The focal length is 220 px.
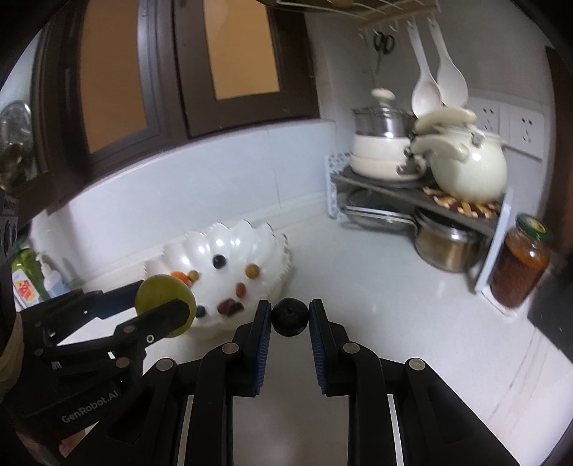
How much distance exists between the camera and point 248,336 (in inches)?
3.50

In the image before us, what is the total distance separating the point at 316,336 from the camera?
3.59 inches

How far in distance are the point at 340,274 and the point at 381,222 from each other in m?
0.23

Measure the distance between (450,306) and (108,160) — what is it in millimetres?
835

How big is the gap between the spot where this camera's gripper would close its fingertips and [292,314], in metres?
0.01

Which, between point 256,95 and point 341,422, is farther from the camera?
point 256,95

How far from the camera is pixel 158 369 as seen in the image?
0.06 meters

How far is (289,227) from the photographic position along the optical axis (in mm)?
567

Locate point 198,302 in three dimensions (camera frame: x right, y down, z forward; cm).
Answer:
(-16.1, 9.9, 36.1)

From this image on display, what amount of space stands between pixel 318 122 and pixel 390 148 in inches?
9.07

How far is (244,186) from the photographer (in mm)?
493

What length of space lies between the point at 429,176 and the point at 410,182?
0.06 m

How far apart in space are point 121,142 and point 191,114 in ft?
0.74

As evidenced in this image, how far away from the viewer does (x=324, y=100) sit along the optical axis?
502mm

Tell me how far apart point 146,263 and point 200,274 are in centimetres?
11.6

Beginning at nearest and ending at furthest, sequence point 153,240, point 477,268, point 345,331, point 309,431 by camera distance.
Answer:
point 345,331 < point 309,431 < point 477,268 < point 153,240

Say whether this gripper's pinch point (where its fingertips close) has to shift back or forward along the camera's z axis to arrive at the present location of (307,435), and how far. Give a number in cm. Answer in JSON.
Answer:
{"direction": "forward", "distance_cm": 4.0}

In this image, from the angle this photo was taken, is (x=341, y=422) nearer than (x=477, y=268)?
Yes

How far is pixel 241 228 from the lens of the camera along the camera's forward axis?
1.505ft

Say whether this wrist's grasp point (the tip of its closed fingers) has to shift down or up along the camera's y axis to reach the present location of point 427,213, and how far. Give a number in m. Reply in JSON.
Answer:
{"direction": "up", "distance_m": 0.095}

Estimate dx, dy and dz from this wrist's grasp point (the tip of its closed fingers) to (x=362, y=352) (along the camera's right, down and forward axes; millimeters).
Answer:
(27, 4, -55)

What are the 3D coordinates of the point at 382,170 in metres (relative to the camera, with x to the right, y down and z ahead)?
(0.178, -0.145, 0.377)

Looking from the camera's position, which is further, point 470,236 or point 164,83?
point 164,83

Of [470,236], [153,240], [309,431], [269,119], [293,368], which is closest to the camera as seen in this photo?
[309,431]

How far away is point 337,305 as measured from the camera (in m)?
0.33

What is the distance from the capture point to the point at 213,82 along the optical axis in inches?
15.76

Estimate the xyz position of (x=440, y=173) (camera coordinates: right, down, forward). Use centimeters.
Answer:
(26.1, -12.6, 30.1)
